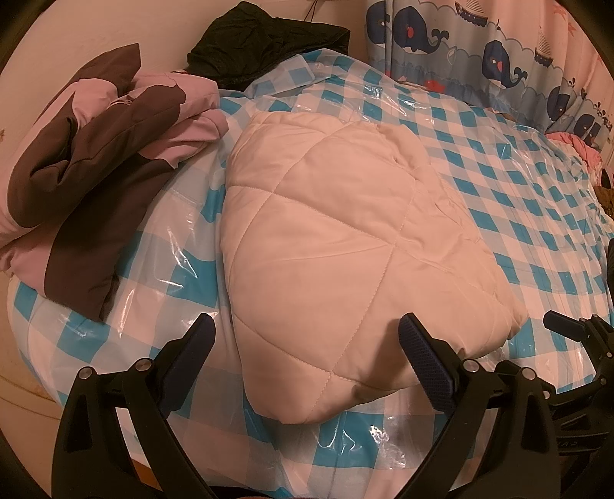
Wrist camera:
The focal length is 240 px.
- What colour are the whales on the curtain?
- The whales are dark blue.
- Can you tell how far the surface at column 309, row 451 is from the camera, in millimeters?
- 148 millimeters
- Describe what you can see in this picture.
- A puffy, quilted item lies in the middle of a shiny checked cover, with a folded two-tone item to its left and a dark bundle behind it. A patterned curtain hangs in the background. Black gripper parts show along the lower and right edges of the view.
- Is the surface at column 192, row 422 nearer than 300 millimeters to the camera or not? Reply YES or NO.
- YES
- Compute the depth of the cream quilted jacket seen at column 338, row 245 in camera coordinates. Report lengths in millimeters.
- 151 millimeters
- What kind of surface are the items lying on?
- They are lying on a surface covered with a shiny, plastic-looking checked sheet.
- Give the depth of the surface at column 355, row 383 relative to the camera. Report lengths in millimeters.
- 115 millimeters
